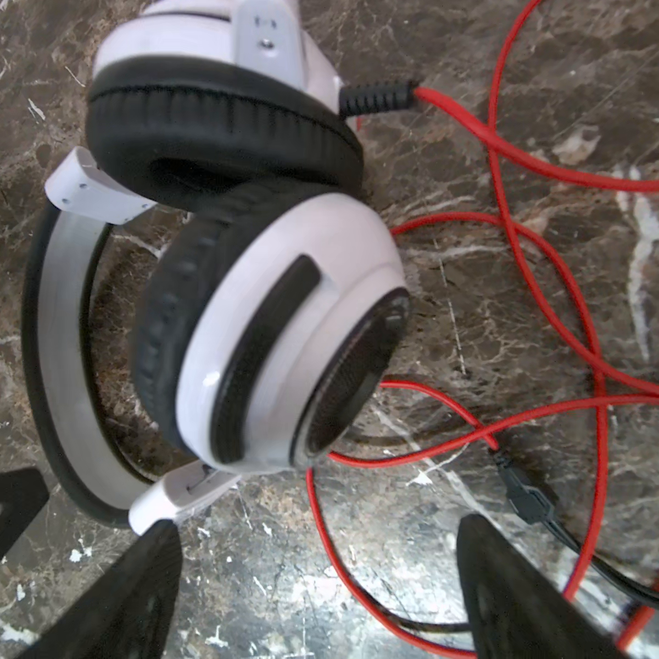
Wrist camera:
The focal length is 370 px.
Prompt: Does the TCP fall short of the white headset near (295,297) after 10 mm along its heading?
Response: yes

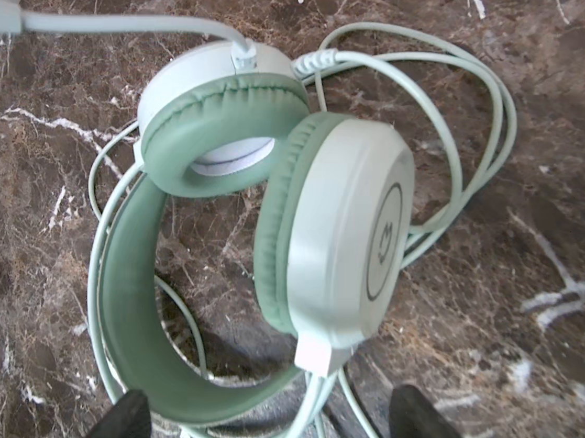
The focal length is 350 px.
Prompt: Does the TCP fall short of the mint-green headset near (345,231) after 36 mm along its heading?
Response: yes

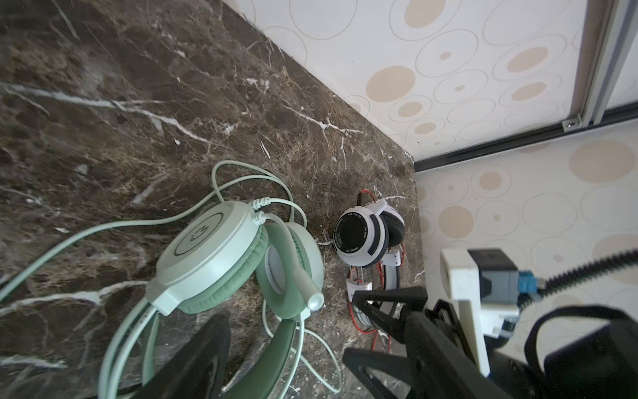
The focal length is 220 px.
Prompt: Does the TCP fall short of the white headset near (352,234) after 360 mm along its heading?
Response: no

